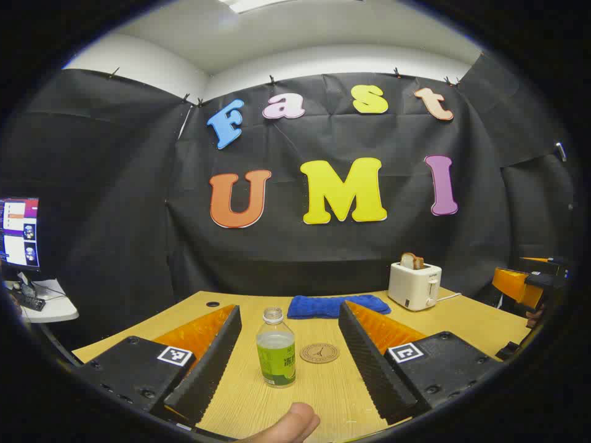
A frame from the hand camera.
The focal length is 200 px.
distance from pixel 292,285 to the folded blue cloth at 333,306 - 0.211 m
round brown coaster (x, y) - 319,352
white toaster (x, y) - 414,285
